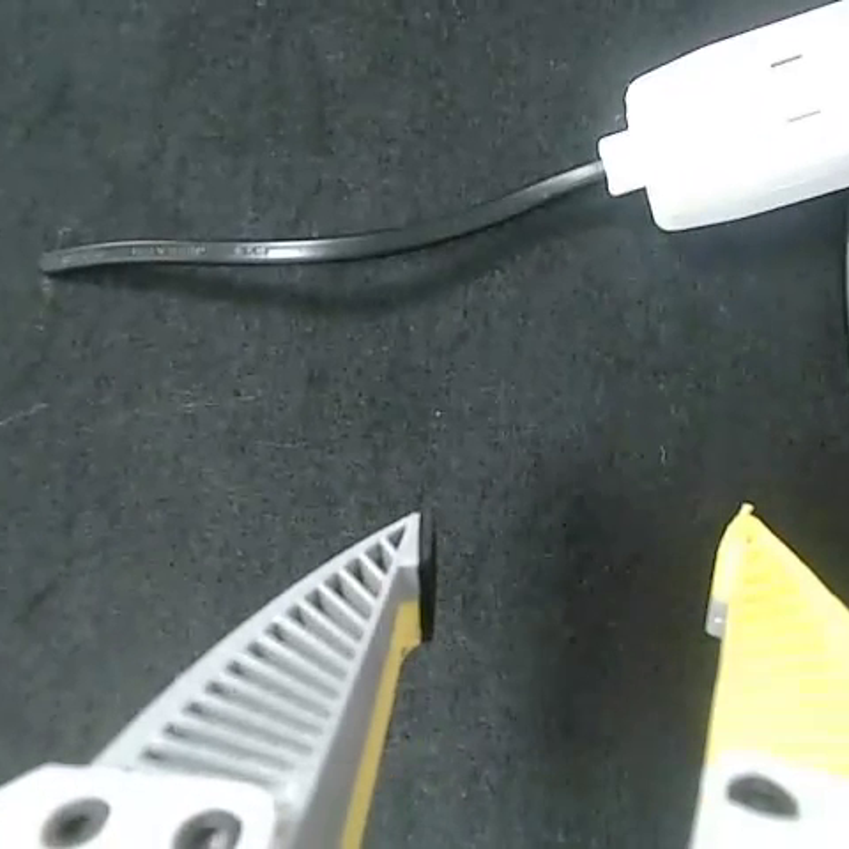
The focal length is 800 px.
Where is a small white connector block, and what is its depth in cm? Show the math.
Pixel: (793, 110)
Edge pixels: (730, 38), (785, 204)
Apparent size = sqrt((785 - 730)**2 + (204 - 38)**2) = 175 px
Actual size ~ 3.4 cm
Depth = focal length * actual size / apparent size = 800 * 3.4 / 175 = 15.5 cm
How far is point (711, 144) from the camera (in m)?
0.153
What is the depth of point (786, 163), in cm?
15.0
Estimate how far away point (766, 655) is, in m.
0.099
